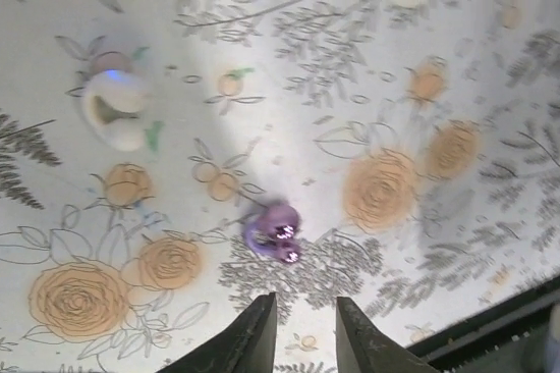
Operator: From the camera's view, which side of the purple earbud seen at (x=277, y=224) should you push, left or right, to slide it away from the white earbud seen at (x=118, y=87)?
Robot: Left
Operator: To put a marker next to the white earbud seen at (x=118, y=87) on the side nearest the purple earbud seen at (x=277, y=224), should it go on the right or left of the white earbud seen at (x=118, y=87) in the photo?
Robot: Right
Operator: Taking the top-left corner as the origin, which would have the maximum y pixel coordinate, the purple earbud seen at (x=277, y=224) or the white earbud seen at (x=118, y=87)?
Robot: The purple earbud
